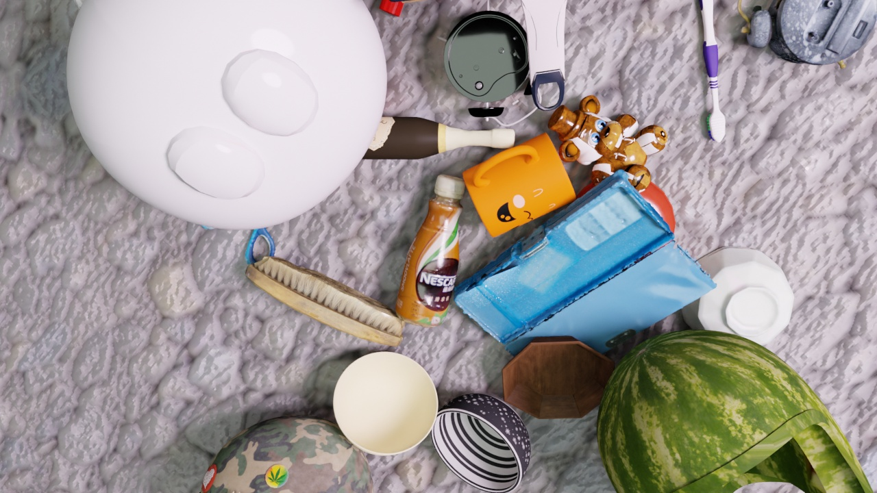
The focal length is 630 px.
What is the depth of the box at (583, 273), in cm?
68.2
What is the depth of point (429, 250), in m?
0.667
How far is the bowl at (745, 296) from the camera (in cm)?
68.4
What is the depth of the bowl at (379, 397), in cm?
73.5
